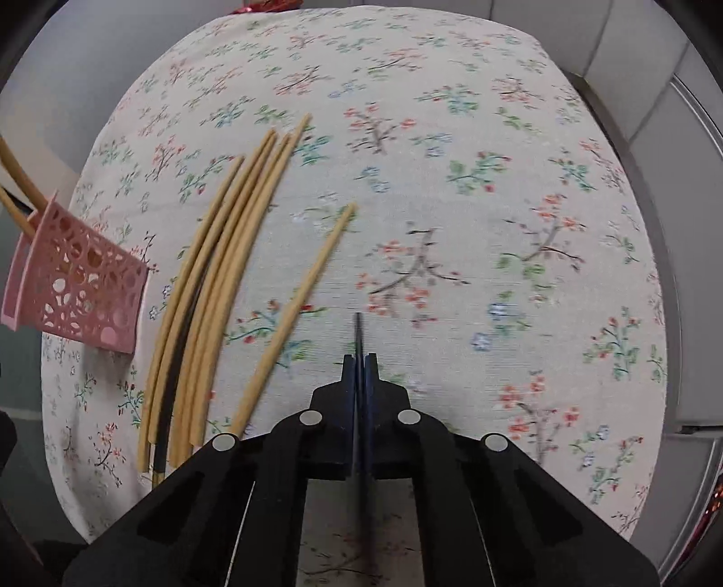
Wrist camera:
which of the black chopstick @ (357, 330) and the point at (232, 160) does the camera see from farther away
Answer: the point at (232, 160)
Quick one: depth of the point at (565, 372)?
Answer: ~11.3 cm
